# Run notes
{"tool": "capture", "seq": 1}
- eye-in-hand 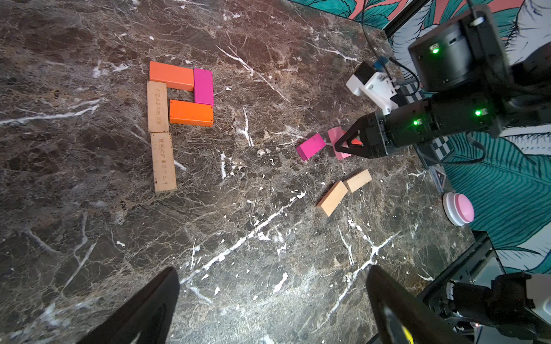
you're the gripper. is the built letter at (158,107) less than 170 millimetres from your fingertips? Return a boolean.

false

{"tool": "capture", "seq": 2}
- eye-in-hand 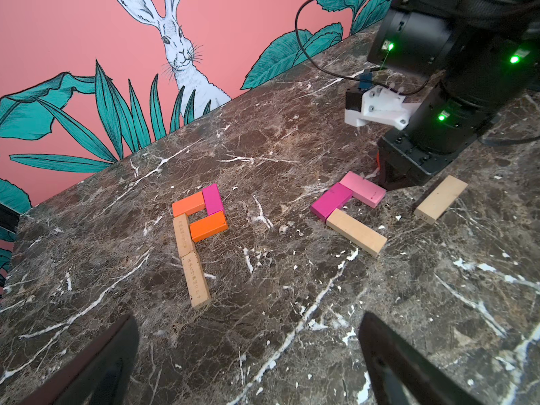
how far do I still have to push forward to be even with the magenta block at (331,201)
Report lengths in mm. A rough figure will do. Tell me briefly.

About 242 millimetres, forward only.

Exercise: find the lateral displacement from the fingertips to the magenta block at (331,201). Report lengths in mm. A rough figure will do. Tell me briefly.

For the magenta block at (331,201): 130 millimetres to the right.

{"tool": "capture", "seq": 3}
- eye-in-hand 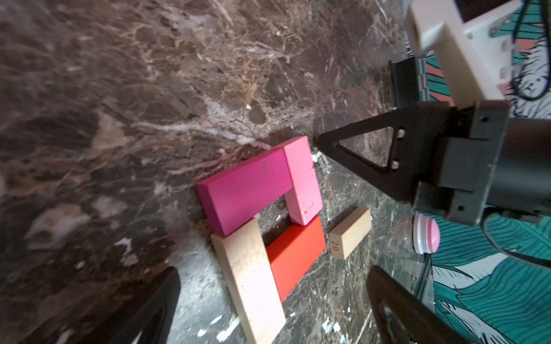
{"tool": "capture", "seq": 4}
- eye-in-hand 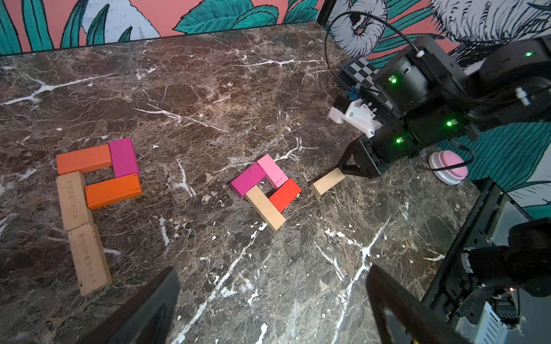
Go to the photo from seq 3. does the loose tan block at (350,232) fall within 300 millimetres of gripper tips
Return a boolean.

true

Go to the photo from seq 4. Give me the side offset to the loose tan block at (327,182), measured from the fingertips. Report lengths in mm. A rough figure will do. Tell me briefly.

It's 110 millimetres to the right.

